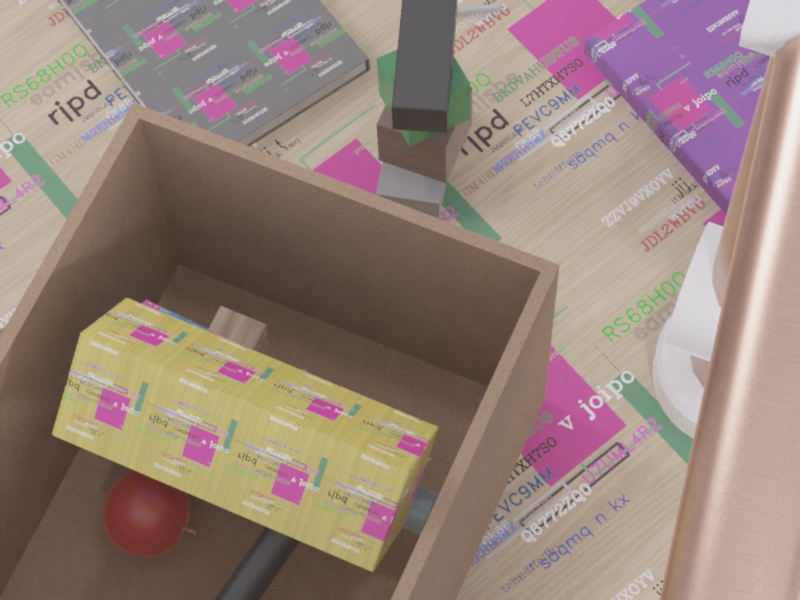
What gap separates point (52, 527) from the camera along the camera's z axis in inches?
57.24

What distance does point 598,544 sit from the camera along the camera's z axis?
144.3 cm

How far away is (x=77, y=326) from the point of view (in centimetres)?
137.8

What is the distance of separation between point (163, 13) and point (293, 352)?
30.4cm

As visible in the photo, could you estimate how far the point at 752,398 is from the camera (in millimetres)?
1016

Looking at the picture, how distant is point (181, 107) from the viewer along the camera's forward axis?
1.580 m

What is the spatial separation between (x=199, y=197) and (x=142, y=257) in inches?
2.81

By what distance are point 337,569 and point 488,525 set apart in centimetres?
11.1

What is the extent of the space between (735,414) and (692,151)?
0.560 meters

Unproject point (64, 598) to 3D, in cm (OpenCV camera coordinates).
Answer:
(-23.3, 20.7, 143.2)

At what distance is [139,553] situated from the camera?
1409 millimetres

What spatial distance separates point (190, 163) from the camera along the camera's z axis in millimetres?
1371

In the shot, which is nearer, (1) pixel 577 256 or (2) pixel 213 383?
(2) pixel 213 383

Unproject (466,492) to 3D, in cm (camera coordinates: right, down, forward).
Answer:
(4.1, 11.9, 127.2)

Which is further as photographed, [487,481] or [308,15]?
[308,15]

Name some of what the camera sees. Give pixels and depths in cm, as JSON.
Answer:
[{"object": "box", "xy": [244, 432], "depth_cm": 122.1}]

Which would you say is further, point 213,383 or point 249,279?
point 249,279

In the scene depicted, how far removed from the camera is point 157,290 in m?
1.513
